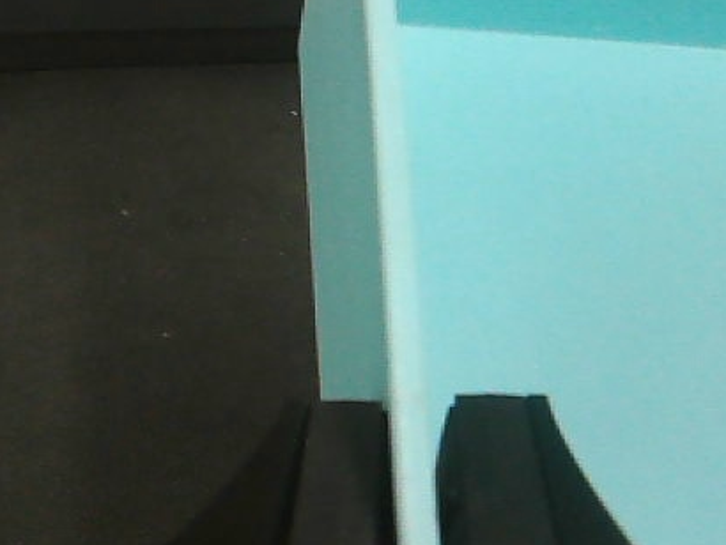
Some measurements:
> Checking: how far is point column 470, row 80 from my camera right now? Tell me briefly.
23.9 centimeters from the camera.
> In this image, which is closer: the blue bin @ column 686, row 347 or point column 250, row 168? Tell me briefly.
The blue bin @ column 686, row 347 is closer.
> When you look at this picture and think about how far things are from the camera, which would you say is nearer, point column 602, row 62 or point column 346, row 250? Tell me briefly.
Point column 346, row 250 is closer to the camera.
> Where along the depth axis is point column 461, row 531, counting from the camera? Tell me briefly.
About 8.5 centimeters from the camera.
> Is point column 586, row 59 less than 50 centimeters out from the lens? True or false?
true
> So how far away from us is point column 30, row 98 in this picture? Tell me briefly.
The camera is 72.7 centimeters from point column 30, row 98.
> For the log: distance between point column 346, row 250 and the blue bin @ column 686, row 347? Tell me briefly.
~10.9 centimeters
